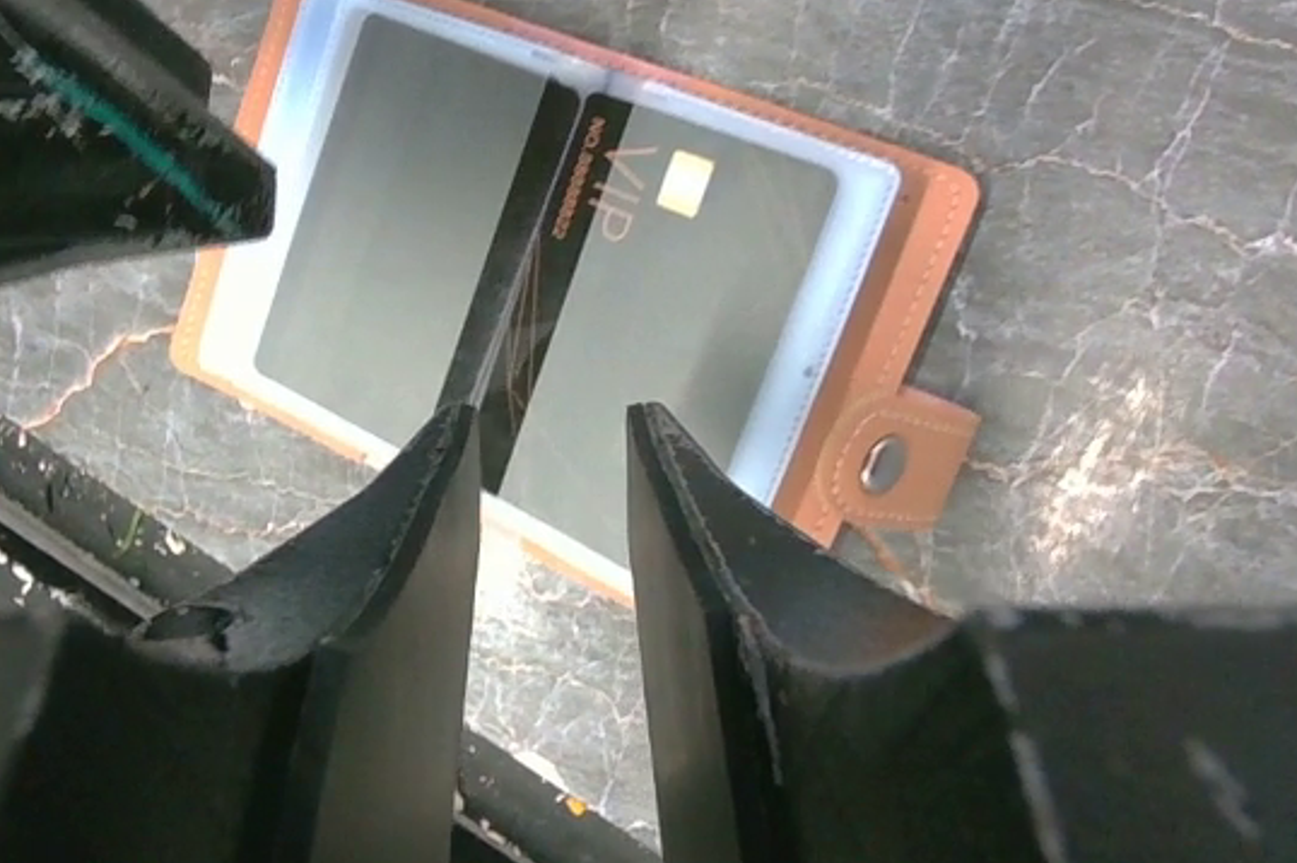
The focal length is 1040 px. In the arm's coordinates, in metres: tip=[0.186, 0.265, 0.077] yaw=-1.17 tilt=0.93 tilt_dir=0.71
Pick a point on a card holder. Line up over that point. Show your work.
Card holder: pixel (883, 444)
Going straight down, the gripper lands at: (665, 389)
Offset right in the image ~ 0.040 m
Offset up in the image ~ -0.010 m
Image right, in the arm's axes = (cos(yaw), sin(yaw)) = (cos(-1.17), sin(-1.17)) = (0.390, -0.921)
Image up, in the arm's axes = (-sin(yaw), cos(yaw)) = (0.921, 0.390)
Move = offset right * image right + offset up * image up = 0.040 * (0.390, -0.921) + (-0.010) * (0.921, 0.390) = (0.006, -0.041) m
New position = tip + move = (0.186, 0.265) + (0.006, -0.041) = (0.192, 0.224) m
Length of the move = sqrt(0.006**2 + (-0.041)**2) = 0.041 m
Lined up to begin with (within 0.02 m)? 0.041 >= 0.02, so no
